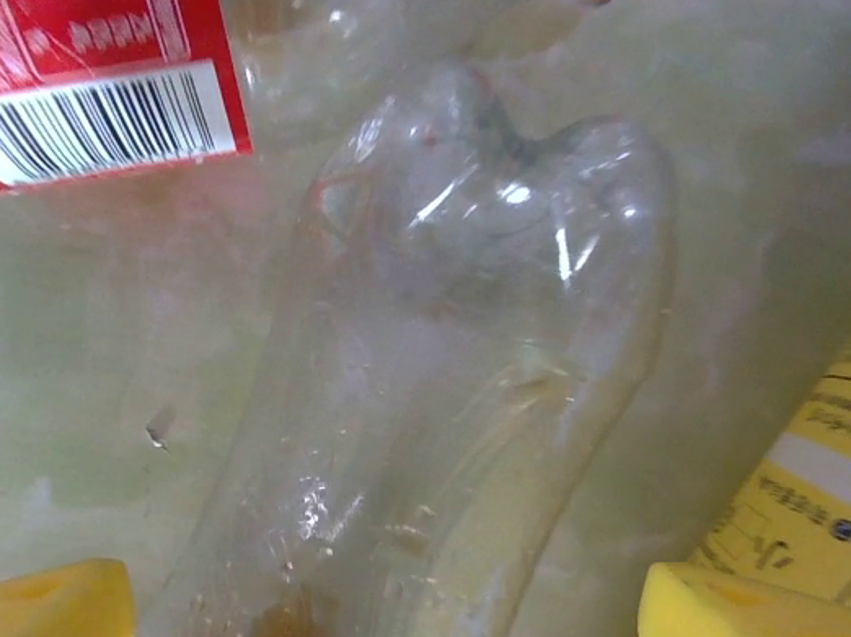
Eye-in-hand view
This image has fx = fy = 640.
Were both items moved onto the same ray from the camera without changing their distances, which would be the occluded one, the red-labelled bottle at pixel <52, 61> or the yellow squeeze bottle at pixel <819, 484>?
the yellow squeeze bottle
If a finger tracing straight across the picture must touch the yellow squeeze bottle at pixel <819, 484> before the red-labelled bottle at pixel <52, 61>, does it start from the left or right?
right
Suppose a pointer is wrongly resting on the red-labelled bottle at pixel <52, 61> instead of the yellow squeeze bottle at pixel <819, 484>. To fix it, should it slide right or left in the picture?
right
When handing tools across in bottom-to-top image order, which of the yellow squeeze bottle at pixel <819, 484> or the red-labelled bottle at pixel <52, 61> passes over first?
the yellow squeeze bottle
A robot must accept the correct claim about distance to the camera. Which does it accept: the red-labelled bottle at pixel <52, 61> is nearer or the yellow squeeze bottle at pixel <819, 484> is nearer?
the red-labelled bottle is nearer
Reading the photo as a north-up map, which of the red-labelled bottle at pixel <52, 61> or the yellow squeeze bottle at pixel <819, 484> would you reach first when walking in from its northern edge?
the red-labelled bottle
